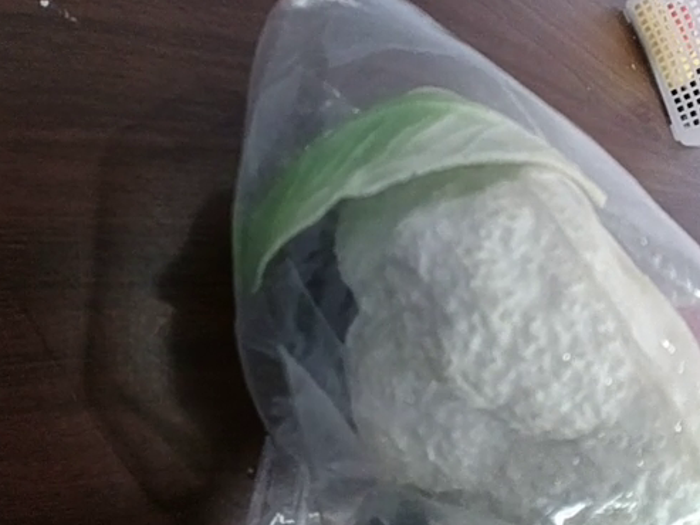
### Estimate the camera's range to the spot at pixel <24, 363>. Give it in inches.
3.5

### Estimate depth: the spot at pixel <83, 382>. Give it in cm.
9.6

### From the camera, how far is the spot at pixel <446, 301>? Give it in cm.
8.1

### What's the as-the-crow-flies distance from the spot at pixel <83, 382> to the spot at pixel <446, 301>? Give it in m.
0.082

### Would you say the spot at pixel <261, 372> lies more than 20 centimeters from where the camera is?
No

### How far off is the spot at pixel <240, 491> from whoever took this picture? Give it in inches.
4.4

